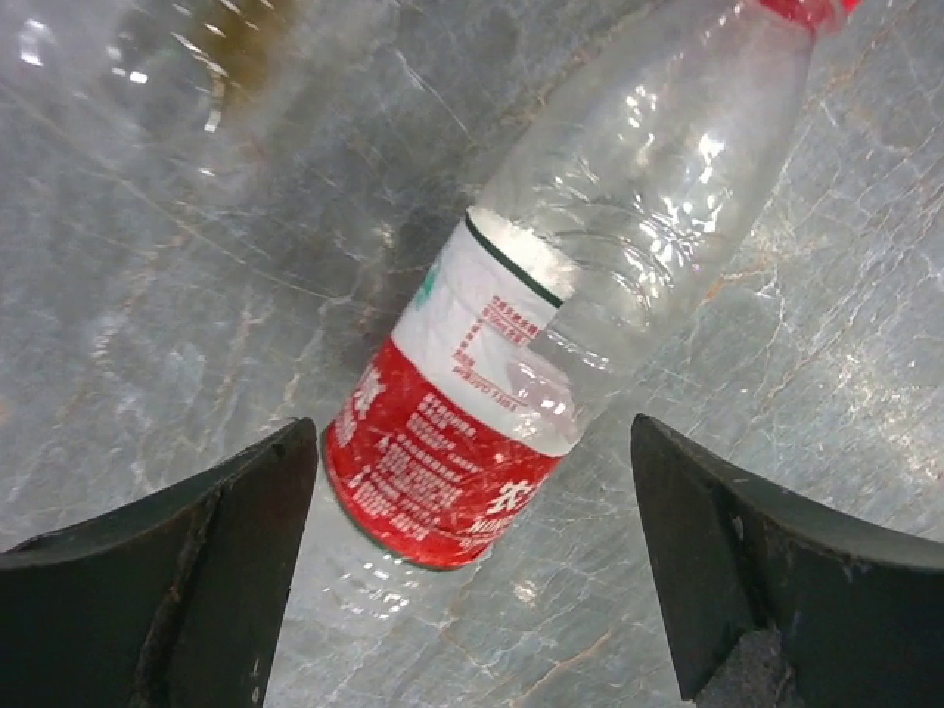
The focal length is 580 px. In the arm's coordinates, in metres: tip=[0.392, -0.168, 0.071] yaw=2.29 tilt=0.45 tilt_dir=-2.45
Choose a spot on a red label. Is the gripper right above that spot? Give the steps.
Red label: at (434, 483)
Spot straight below the gripper: (473, 431)
Gap right in the picture ≈ -0.011 m
Gap up in the picture ≈ -0.012 m
Picture right, in the arm's axes = (cos(yaw), sin(yaw)) = (cos(2.29), sin(2.29)) = (-0.659, 0.752)
Picture up, in the arm's axes = (-sin(yaw), cos(yaw)) = (-0.752, -0.659)
Move = gap right × picture right + gap up × picture up = -0.011 × (-0.659, 0.752) + (-0.012) × (-0.752, -0.659) = (0.016, 0.000) m
Target = tip + move = (0.392, -0.168) + (0.016, 0.000) = (0.408, -0.168) m
Distance to move = √(0.016² + 0.000²) = 0.016 m
Lined up (within 0.02 m)? 0.016 < 0.02, so yes
